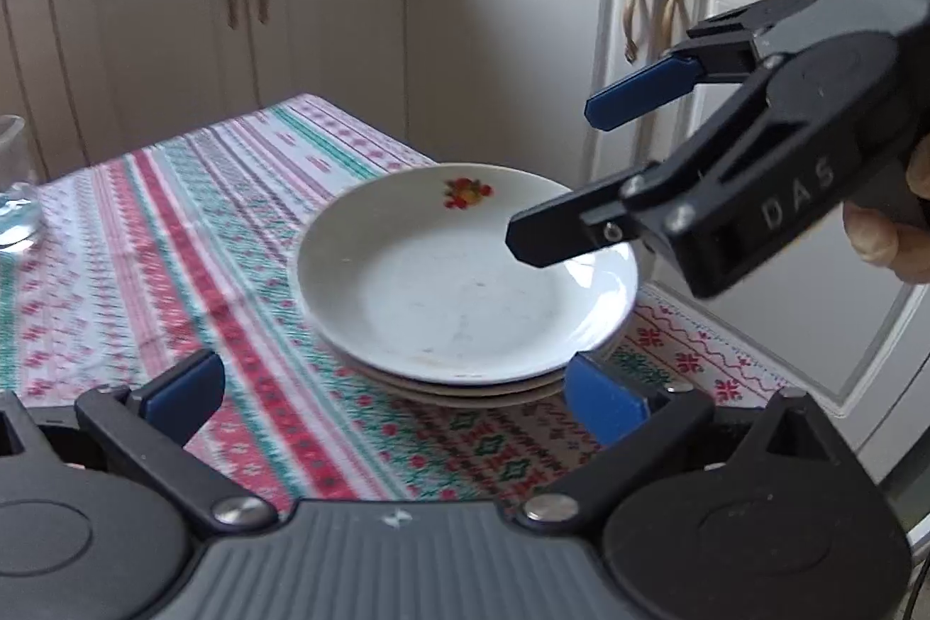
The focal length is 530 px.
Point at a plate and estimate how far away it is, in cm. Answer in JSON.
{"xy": [403, 273], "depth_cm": 32.0}
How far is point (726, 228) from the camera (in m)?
0.099
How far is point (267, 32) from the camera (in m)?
1.010
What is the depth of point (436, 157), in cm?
127.5
